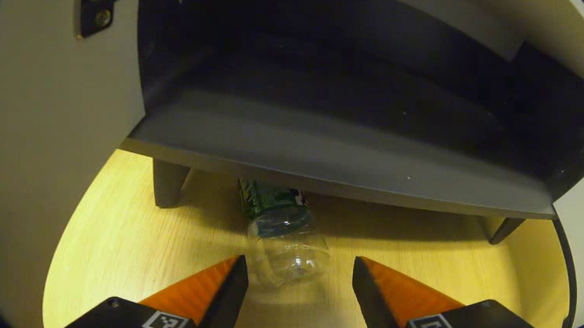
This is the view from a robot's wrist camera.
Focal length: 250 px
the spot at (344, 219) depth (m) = 0.27
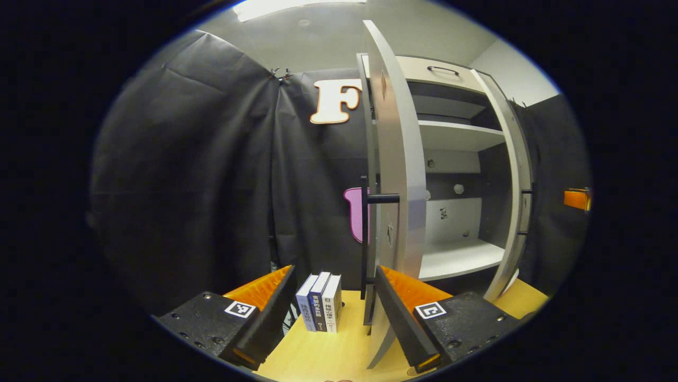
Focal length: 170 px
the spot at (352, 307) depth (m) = 0.62
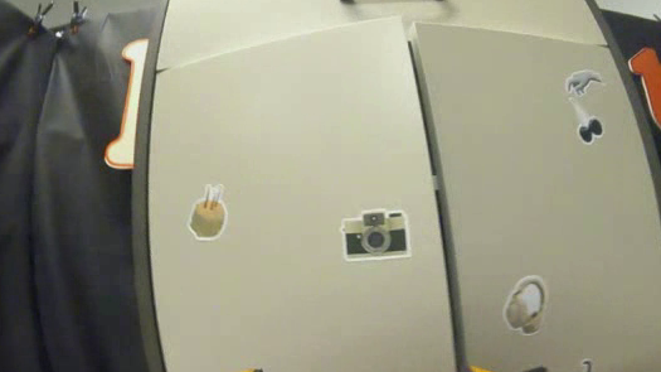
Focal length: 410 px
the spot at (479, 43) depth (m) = 0.30
